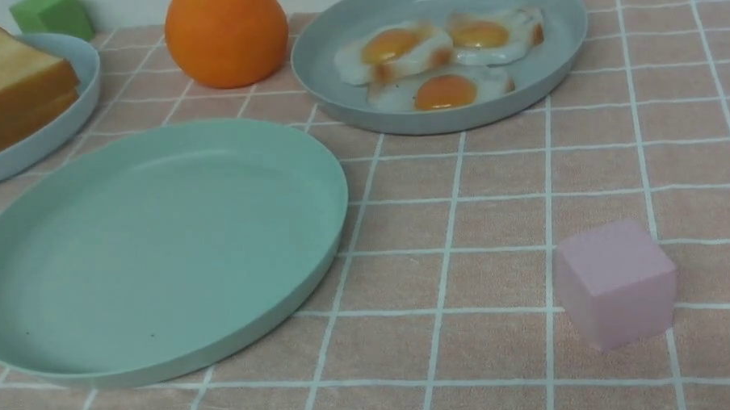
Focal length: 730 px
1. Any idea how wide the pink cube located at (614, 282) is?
Just about 2.0 inches.
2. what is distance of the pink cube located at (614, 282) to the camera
It's roughly 10.7 inches from the lens.
